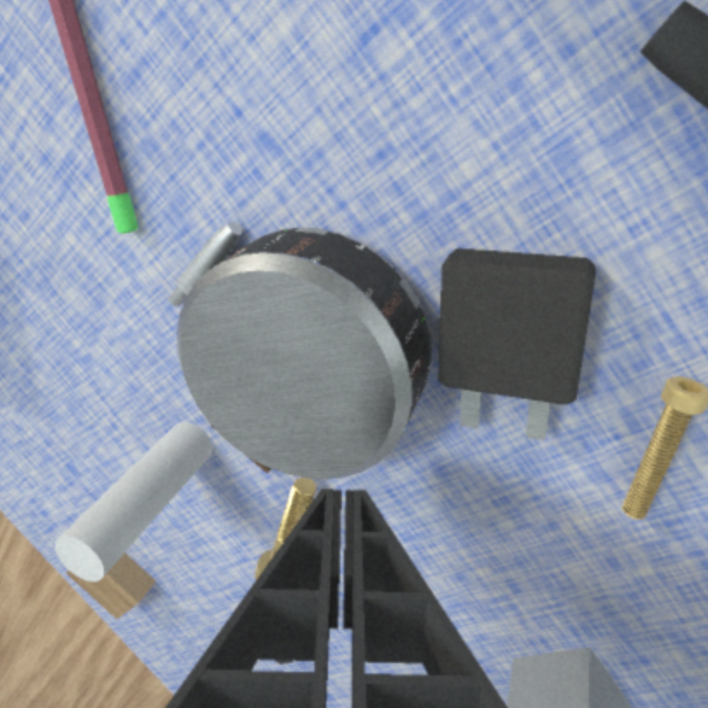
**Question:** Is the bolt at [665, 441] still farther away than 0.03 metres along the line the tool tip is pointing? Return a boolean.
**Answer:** false

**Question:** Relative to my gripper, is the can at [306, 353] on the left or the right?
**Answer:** left

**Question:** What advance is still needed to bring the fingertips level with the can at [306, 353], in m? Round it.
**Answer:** about 0.02 metres

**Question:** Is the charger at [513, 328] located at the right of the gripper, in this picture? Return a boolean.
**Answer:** true

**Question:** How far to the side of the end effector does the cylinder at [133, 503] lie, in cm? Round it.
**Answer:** 8 centimetres left

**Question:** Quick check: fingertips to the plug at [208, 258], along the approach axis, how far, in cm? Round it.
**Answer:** about 6 centimetres

